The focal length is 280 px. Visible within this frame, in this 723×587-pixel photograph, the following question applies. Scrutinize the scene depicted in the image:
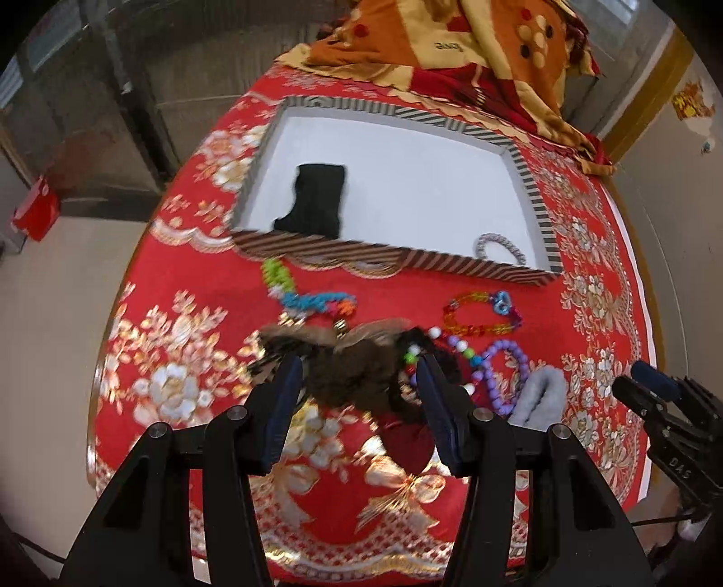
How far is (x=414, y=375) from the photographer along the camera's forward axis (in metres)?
0.196

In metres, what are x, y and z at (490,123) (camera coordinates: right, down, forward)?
(0.239, -0.310, 0.390)

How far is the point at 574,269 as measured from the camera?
0.292 m

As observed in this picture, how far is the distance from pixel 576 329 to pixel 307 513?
0.341 meters

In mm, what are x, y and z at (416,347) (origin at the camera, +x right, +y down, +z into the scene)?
(44, 40, 204)

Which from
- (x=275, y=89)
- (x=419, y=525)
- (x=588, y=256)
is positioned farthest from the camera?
(x=275, y=89)

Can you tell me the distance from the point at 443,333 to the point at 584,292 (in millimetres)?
236

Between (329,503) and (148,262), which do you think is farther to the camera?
(148,262)

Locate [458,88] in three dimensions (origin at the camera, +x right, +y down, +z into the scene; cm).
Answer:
(18.4, -37.8, 38.0)

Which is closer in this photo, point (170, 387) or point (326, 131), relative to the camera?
point (170, 387)

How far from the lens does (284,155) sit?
0.940 ft

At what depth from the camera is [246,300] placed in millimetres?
222

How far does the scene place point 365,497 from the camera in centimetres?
17.5

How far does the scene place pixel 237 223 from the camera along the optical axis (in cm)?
22.1

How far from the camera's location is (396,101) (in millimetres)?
369

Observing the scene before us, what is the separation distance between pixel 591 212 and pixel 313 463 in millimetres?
557

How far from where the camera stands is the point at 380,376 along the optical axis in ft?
0.558

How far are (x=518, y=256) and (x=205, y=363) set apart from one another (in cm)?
32.7

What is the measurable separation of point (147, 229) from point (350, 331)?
233 millimetres

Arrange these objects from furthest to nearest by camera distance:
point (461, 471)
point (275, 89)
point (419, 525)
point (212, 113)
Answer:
point (212, 113)
point (275, 89)
point (419, 525)
point (461, 471)

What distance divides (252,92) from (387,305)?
383 millimetres

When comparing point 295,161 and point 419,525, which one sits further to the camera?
point 295,161

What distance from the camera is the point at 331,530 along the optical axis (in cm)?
16.1
